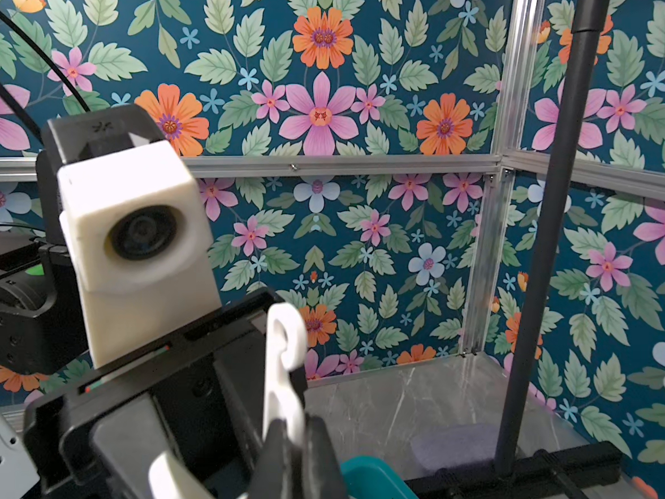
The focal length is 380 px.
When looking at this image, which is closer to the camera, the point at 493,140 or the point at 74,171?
the point at 74,171

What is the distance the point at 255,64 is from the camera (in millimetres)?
576

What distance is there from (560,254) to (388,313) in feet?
1.04

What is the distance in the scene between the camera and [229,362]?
0.444ft

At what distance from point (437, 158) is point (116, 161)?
0.69 metres

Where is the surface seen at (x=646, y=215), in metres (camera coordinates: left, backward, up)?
(-0.428, -0.584, 0.046)

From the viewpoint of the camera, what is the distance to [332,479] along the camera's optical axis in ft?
0.24

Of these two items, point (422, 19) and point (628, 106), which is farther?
point (422, 19)

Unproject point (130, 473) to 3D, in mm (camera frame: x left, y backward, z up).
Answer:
(56, -104, -58)

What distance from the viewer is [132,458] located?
107mm

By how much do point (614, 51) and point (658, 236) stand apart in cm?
25.5

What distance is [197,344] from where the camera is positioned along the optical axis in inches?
5.47

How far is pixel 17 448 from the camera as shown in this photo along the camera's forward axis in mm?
336

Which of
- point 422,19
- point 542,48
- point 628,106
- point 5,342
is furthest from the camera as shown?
point 542,48

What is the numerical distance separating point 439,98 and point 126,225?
2.342ft

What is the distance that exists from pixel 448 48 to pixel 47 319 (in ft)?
2.33

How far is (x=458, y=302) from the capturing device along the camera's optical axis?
88.7 cm

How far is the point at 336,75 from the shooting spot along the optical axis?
627 mm

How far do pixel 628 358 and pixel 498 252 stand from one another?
27.0 cm

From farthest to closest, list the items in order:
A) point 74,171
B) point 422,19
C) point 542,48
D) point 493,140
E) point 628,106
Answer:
point 493,140, point 542,48, point 422,19, point 628,106, point 74,171

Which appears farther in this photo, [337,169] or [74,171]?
[337,169]

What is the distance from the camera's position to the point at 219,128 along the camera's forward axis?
0.59 metres

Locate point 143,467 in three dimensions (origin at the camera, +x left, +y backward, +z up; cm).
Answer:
(5.4, -10.5, -5.7)
